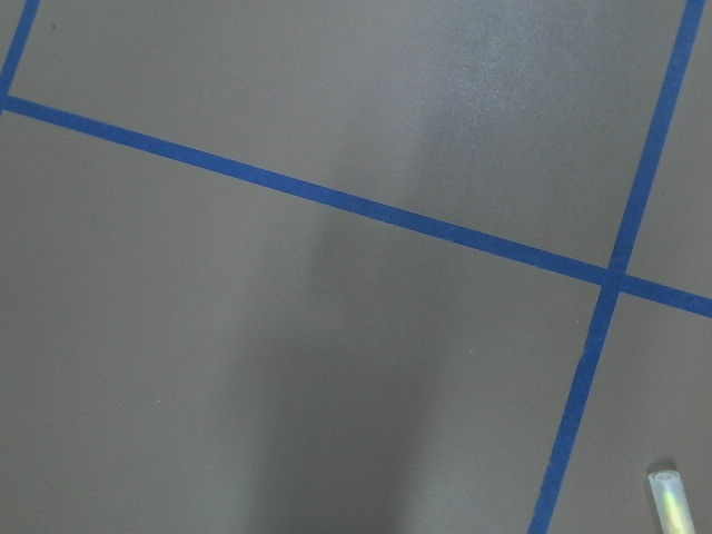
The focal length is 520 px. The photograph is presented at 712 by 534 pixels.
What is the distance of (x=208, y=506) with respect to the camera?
1.006 feet

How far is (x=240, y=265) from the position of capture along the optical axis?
31.5cm

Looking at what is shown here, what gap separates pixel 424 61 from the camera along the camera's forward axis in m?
0.312

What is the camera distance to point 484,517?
289 millimetres

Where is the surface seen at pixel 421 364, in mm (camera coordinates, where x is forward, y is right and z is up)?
(299, 39, -57)

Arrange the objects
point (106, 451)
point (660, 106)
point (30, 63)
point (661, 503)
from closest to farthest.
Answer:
point (661, 503), point (660, 106), point (106, 451), point (30, 63)

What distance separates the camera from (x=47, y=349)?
32.5 centimetres

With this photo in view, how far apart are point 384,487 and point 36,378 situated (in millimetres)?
227

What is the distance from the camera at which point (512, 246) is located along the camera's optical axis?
11.75 inches

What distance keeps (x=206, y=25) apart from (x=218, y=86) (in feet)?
0.137

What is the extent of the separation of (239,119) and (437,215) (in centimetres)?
13.7

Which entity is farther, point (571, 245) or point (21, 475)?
point (21, 475)

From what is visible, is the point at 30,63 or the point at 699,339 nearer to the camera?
the point at 699,339

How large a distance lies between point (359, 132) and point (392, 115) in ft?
0.073

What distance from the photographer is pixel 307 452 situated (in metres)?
0.303

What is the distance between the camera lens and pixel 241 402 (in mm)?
309

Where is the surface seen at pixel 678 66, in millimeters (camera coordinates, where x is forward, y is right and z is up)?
(295, 186, 115)

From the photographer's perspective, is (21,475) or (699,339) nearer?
(699,339)

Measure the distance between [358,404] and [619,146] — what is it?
21.2 centimetres

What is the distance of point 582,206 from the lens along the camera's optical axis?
296 millimetres

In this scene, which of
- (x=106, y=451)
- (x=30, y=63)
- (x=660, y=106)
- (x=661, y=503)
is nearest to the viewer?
(x=661, y=503)

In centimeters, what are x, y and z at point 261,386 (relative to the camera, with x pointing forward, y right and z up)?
(30.9, -5.5, -7.2)

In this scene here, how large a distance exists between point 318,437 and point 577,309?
6.55 inches
